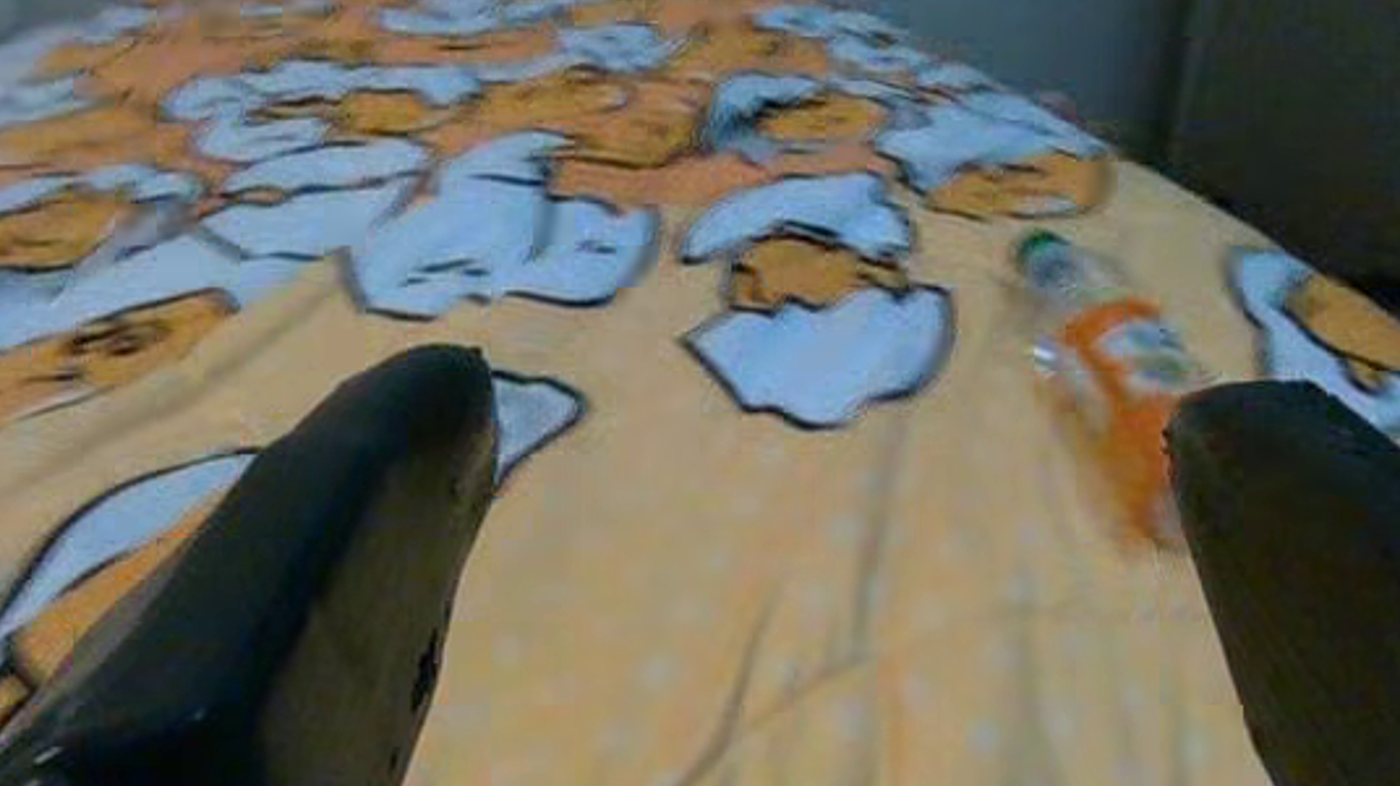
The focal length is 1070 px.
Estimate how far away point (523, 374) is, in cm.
45.9
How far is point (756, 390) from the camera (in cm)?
44.8
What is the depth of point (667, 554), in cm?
36.5
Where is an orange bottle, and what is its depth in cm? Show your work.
Position in the image: (1103, 343)
Edge pixels: (1074, 409), (1182, 346)
Size in pixels = √((1182 - 1074)² + (409 - 346)²) = 125 px
True size ≈ 4.7 cm
Distance from the camera = focal length × true size / size in pixels = 1070 × 4.7 / 125 = 40.2 cm
